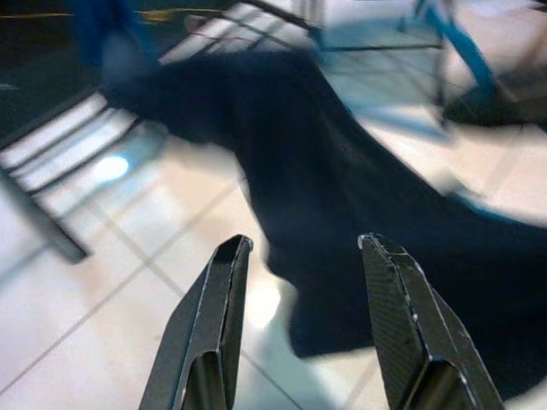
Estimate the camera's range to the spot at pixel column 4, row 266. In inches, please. 34.3 in
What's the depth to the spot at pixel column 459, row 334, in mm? 69 mm
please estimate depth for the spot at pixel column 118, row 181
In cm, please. 99.1 cm
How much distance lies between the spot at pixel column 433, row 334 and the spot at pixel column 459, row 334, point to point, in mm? 5 mm
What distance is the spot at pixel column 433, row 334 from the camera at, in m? 0.070 m
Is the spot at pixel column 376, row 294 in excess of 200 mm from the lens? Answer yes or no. no
